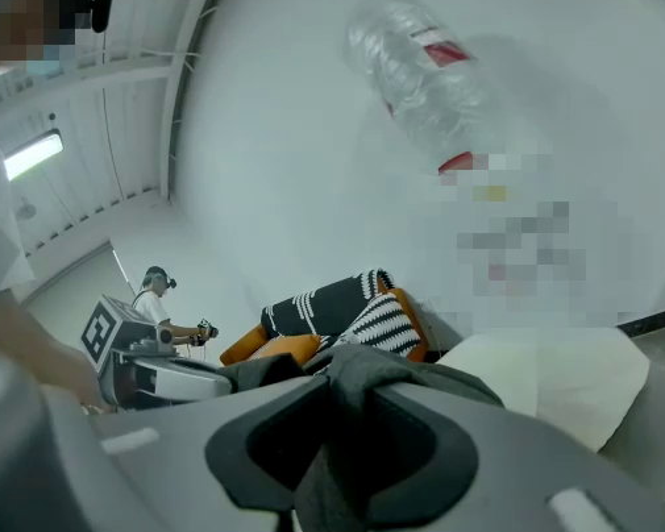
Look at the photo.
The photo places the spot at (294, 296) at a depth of 1.453 m.
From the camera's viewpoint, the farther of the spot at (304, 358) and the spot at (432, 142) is the spot at (304, 358).
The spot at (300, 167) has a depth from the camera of 0.909 m.
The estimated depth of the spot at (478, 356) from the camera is 0.336 m.
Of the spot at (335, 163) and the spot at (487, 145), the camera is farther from the spot at (335, 163).
